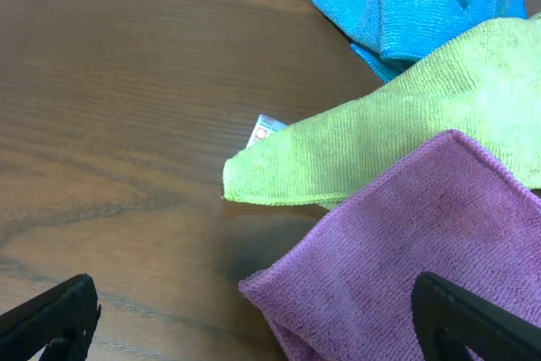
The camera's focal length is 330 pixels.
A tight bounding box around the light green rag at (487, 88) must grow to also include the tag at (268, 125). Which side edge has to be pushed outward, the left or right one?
left
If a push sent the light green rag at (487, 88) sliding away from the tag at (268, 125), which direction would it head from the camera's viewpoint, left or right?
right
